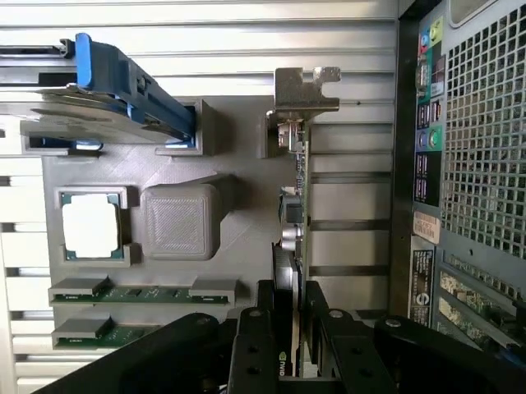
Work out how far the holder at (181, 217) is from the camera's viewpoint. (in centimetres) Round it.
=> 12 centimetres.
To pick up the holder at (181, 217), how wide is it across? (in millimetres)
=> 29 millimetres.
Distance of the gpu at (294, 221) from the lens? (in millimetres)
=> 149 millimetres.
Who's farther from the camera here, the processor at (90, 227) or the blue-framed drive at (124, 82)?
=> The processor.
